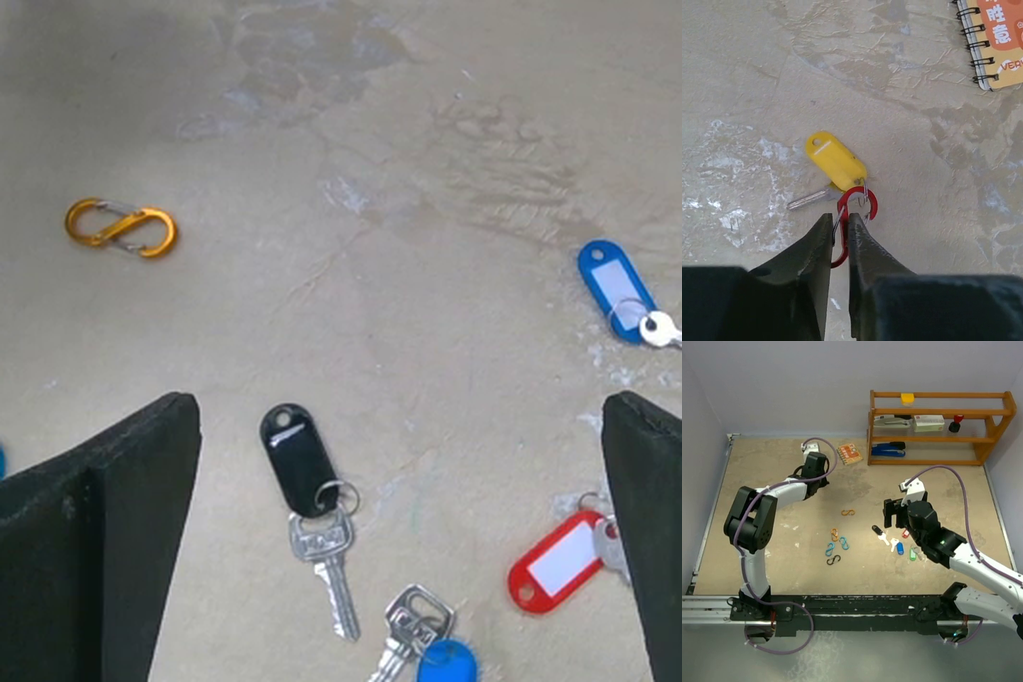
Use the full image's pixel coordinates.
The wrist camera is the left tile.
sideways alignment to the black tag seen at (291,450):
left 4.5 centimeters
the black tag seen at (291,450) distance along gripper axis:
7.3 centimeters
